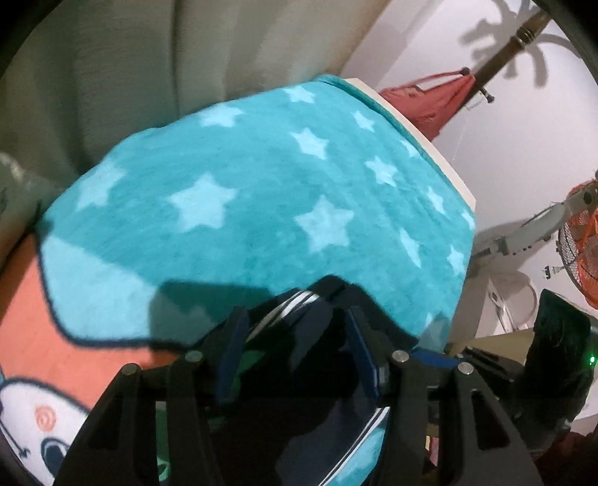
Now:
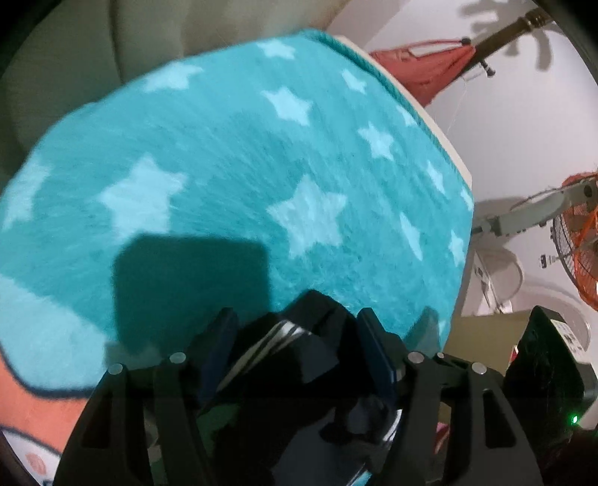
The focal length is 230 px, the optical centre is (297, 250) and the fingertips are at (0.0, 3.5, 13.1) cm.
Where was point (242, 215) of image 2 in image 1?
[275, 220]
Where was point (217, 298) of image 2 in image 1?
[255, 275]
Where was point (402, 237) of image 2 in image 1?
[401, 246]
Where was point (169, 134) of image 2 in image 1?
[222, 159]
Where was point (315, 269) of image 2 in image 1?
[329, 262]
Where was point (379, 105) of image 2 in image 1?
[386, 141]
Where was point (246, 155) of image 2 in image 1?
[279, 179]
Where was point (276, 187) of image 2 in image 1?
[301, 202]
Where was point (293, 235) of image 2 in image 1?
[312, 237]
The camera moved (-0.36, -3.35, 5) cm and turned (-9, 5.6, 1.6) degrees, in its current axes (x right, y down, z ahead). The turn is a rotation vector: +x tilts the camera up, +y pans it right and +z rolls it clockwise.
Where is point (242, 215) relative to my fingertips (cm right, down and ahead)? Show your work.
In image 1: (275, 220)
Lens distortion: small
With the camera's turn undone = (275, 220) rotated by (9, -5.6, -1.6) degrees = (249, 182)
Shift in y = 182 - 215 = -33 px
Pixels from centre = 182 - 250 = -68 px
Depth = (focal length * move down - pixels from centre * move ahead) / shift = (230 * (-3.35) - (-68) * 5) / (-33) = (-770.5 - (-340)) / (-33) = -430.5 / (-33) = 13.0 cm
Right of the camera = (x - centre x) * depth / focal length = (242 - 297) * 13.0 / 230 = -3.1 cm
Down from the camera = (y - centre y) * depth / focal length = (215 - 250) * 13.0 / 230 = -2.0 cm
From the fingertips = (right, down, depth) - fingertips = (-3.1, -2.0, 13.0) - (0.0, 3.5, 13.1) = (-3.1, -5.5, -0.1) cm
If I closed now, would that point be between the fingertips? no
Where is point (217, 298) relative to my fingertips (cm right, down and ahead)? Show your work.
In image 1: (255, 275)
Lens distortion: small
With the camera's turn undone = (255, 275) rotated by (9, -5.6, -1.6) degrees = (232, 240)
Shift in y = 240 - 298 = -58 px
Pixels from centre = 240 - 250 = -10 px
Depth = (focal length * move down - pixels from centre * move ahead) / shift = (230 * (-3.35) - (-10) * 5) / (-58) = (-770.5 - (-50)) / (-58) = -720.5 / (-58) = 12.4 cm
Right of the camera ≈ -4.5 cm
Down from the camera ≈ 2.8 cm
From the fingertips = (right, down, depth) - fingertips = (-4.5, 2.8, 12.4) - (0.0, 3.5, 13.1) = (-4.5, -0.7, -0.7) cm
If I closed now, would that point be between the fingertips? maybe
